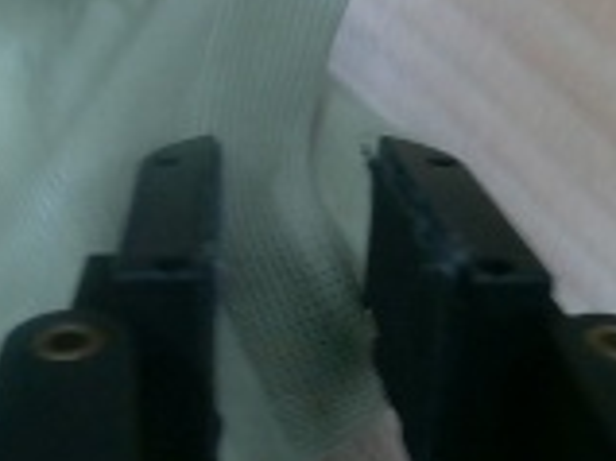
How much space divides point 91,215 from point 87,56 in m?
0.02

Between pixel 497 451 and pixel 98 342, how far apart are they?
1.50 inches

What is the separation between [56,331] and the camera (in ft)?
0.22

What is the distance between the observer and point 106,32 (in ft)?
0.33

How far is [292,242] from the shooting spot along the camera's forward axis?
100 millimetres

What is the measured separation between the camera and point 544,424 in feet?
0.25

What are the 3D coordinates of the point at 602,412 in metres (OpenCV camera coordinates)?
(0.021, 0.013, 0.065)

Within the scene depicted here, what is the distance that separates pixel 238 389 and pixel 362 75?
0.06m

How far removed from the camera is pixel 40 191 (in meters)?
0.09

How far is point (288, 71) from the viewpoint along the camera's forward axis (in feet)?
0.33

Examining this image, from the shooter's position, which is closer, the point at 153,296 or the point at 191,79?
the point at 153,296

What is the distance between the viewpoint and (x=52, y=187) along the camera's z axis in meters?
0.09

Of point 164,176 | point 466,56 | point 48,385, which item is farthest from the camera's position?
point 466,56

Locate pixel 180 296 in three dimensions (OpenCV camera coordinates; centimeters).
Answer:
(-1.1, 0.6, 7.1)

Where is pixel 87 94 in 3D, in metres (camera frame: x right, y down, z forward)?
(-0.026, -0.016, 0.097)

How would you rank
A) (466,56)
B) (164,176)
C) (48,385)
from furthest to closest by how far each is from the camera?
(466,56) → (164,176) → (48,385)

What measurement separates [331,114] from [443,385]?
1.85 inches

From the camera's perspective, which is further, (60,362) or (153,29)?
(153,29)

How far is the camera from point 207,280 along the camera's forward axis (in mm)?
72

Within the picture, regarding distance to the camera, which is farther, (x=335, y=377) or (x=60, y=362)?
(x=335, y=377)

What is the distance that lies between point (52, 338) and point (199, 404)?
1.4cm

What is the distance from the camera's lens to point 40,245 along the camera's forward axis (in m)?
0.09
